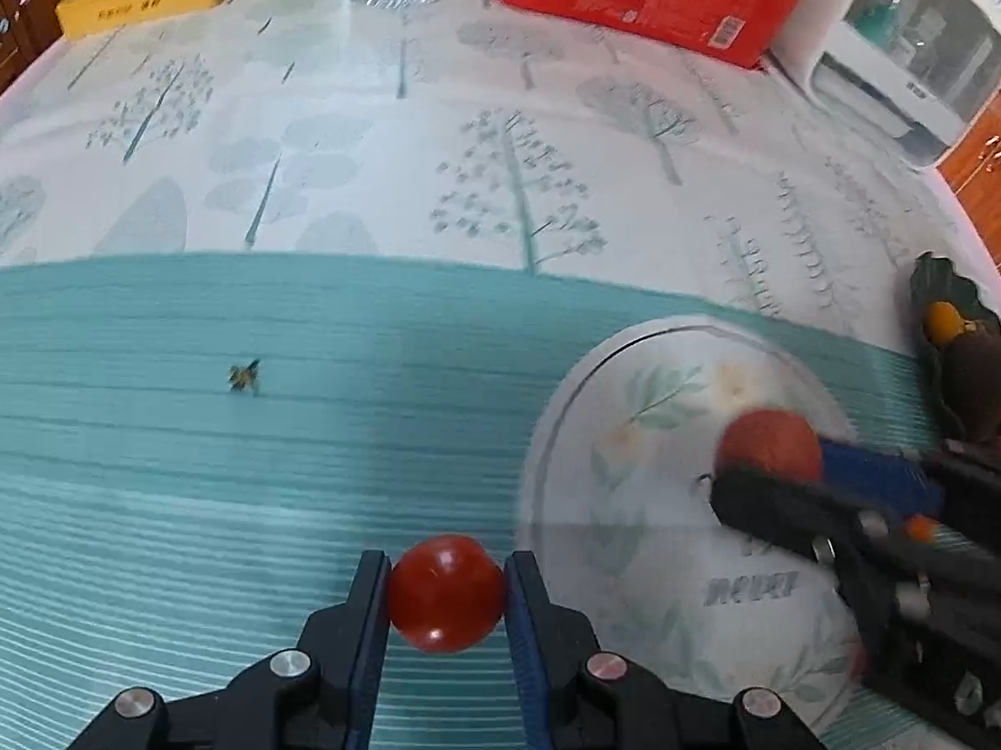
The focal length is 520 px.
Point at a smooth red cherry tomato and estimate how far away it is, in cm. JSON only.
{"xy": [444, 598], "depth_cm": 10.9}
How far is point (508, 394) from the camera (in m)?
0.196
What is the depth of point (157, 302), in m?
0.196
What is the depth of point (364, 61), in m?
0.275
